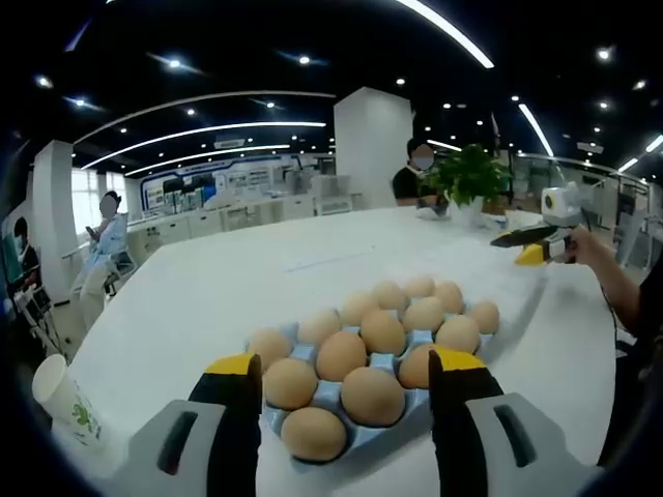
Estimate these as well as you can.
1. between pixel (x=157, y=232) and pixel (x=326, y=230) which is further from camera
Pixel (x=157, y=232).
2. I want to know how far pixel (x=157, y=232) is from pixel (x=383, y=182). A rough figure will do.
3329 mm.
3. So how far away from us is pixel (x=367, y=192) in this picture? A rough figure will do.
3437 mm.
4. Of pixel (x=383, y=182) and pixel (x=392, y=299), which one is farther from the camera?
Pixel (x=383, y=182).
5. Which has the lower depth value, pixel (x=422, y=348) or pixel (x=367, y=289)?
Pixel (x=422, y=348).
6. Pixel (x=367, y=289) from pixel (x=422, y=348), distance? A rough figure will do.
209 mm.
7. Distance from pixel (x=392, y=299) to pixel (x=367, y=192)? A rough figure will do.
3386 mm.
